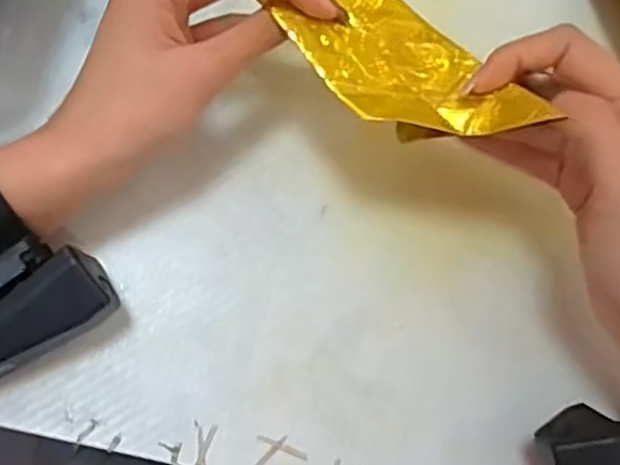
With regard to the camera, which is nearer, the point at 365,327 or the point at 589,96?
the point at 589,96

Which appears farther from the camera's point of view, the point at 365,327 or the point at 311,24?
the point at 365,327

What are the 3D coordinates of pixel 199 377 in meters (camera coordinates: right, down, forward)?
(-0.052, 0.066, 0.323)

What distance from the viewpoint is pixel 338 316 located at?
1.116 feet

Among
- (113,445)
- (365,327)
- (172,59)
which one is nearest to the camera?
(172,59)

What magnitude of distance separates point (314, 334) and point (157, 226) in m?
0.092

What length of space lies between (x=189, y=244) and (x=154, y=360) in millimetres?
57

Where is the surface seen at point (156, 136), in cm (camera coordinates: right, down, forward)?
(-6.4, -4.0, 28.3)

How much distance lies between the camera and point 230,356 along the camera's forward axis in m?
0.326

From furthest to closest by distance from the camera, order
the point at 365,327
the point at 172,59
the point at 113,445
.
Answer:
the point at 365,327, the point at 113,445, the point at 172,59

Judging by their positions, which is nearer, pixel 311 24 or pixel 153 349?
pixel 311 24

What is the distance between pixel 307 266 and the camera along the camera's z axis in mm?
343

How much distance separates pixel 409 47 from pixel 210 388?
17.5 cm

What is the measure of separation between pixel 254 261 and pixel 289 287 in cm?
2.1

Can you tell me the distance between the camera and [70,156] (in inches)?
10.79

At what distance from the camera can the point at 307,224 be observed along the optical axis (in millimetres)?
347

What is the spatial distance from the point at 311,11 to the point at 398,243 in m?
0.124

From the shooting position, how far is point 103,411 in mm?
312

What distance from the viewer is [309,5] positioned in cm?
28.7

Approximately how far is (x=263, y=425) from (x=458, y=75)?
17.5 centimetres

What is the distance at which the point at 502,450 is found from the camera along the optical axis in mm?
337

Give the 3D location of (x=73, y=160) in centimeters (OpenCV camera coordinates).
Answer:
(-9.7, -2.9, 27.4)

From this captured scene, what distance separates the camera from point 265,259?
340mm
